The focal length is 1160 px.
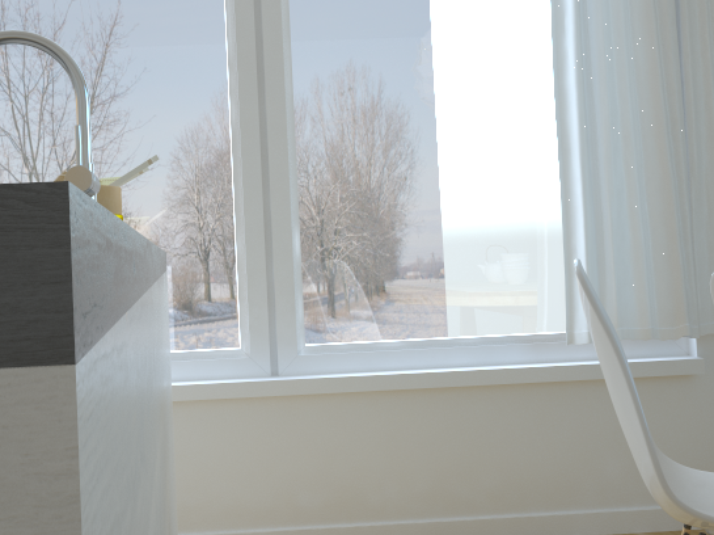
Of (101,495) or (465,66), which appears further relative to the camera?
(465,66)

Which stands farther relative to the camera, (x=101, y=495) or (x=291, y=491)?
(x=291, y=491)

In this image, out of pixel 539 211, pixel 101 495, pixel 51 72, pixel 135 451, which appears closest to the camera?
pixel 101 495

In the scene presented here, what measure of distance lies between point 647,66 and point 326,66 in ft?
3.34

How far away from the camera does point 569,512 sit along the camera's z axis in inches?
151

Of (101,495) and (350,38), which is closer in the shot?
(101,495)

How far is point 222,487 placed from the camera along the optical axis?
366 centimetres

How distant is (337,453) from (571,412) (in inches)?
30.1

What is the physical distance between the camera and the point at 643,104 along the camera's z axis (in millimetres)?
3768

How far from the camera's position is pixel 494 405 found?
380 centimetres

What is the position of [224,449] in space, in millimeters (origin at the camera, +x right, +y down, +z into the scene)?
(-418, 570, 3663)

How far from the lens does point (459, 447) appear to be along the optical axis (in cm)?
378

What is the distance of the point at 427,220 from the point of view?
3855 mm

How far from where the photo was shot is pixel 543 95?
154 inches

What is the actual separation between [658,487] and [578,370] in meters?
1.81

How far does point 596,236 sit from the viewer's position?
149 inches

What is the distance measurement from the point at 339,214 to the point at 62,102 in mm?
976

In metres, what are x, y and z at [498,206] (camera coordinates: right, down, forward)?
(0.46, -0.20, 3.89)

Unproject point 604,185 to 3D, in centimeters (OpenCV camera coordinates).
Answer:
(78, -26, 376)

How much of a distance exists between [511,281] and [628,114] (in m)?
0.65

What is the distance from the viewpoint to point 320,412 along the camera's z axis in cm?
371

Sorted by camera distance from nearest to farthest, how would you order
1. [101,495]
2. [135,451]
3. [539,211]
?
[101,495]
[135,451]
[539,211]

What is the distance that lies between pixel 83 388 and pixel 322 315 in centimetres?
354
